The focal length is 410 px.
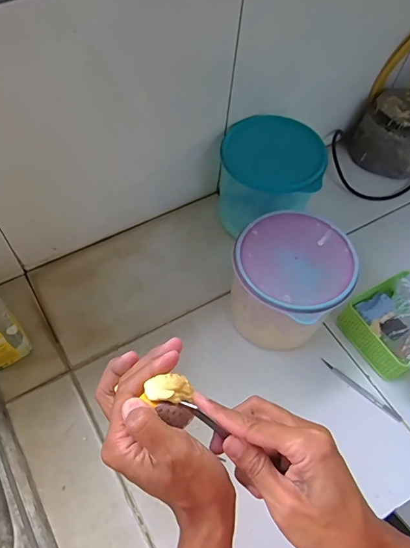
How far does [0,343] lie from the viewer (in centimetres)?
56.8

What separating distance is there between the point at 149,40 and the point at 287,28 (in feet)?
1.26

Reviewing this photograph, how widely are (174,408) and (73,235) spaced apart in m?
0.53

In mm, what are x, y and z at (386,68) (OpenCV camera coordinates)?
(348, -389, 867)

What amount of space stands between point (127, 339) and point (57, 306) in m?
0.14

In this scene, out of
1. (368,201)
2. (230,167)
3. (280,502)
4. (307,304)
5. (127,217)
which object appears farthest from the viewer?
(368,201)

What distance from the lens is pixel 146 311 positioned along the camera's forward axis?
2.302 feet

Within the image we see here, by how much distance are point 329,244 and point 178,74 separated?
344mm

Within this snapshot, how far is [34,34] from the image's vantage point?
59.1cm

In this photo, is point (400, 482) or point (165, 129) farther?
point (165, 129)

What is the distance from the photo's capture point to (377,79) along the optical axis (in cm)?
87.8

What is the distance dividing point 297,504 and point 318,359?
42.0 cm

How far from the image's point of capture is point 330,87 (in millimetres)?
914

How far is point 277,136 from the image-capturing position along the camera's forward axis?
2.288 ft

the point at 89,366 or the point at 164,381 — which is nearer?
the point at 164,381

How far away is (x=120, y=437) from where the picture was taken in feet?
0.86

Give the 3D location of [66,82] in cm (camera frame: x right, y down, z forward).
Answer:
(-20.9, -28.3, 63.8)

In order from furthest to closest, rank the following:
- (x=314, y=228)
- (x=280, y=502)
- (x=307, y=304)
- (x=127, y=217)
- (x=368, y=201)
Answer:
(x=368, y=201) > (x=127, y=217) > (x=314, y=228) > (x=307, y=304) > (x=280, y=502)

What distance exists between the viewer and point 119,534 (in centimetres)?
49.7

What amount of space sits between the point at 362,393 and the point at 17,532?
53.3 centimetres

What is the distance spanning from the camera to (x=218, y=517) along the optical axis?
0.26m

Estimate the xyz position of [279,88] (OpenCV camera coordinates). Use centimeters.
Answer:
(15.5, -39.1, 94.0)

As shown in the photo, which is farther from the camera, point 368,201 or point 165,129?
point 368,201
